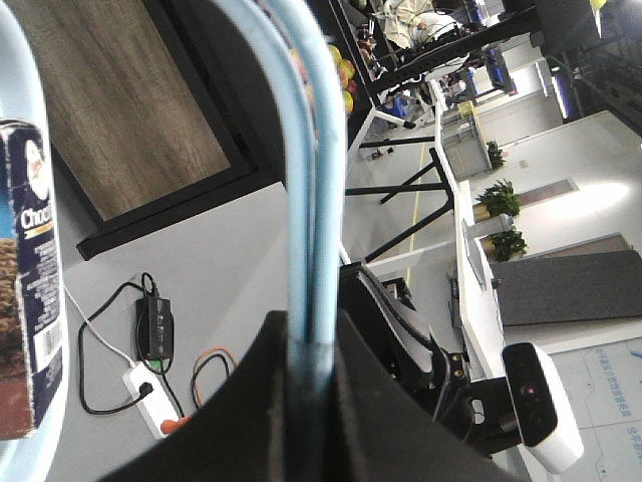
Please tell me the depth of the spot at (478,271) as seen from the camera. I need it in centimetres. Approximately 230.0 cm
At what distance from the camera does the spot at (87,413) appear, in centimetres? Approximately 118.6 cm
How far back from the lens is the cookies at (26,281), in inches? Approximately 6.8 in
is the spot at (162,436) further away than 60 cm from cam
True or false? True
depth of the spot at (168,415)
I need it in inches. Approximately 54.7 in
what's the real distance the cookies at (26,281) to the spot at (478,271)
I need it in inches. Approximately 91.1 in
